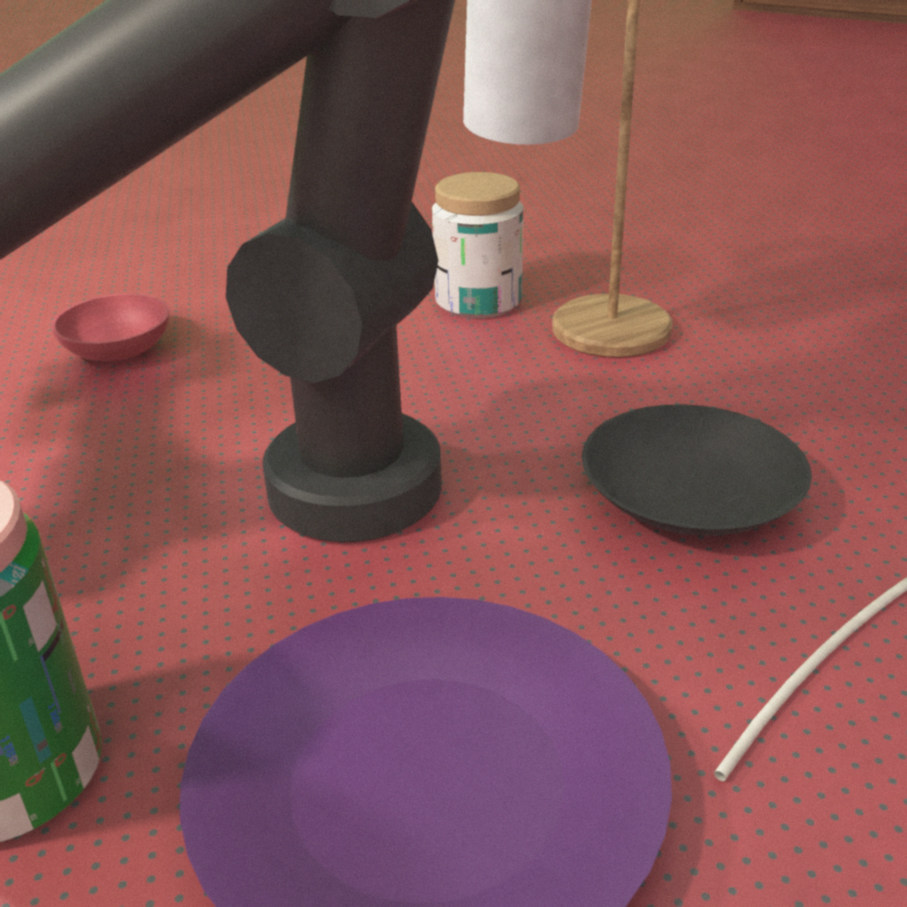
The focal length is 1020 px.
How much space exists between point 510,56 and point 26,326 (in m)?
0.51

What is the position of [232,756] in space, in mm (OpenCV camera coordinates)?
(-103, 142, 479)

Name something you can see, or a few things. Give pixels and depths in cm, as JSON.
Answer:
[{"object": "jar", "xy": [478, 244], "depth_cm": 85.5}, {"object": "plate", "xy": [426, 766], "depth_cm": 48.4}]

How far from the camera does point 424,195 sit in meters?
1.17

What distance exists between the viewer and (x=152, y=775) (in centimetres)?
48.8

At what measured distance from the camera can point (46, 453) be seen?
2.397ft

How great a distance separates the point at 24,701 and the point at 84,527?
0.793 feet

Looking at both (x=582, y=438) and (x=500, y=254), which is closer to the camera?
(x=582, y=438)

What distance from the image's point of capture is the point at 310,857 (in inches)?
17.46

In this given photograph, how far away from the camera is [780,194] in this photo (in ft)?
3.77

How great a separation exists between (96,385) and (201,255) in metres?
0.27

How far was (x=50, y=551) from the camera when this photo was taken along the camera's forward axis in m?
0.64

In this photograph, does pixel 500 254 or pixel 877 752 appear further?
pixel 500 254

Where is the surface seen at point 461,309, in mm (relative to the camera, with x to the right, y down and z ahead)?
(7, -125, 891)

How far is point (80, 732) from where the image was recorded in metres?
0.47

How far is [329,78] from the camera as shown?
496mm
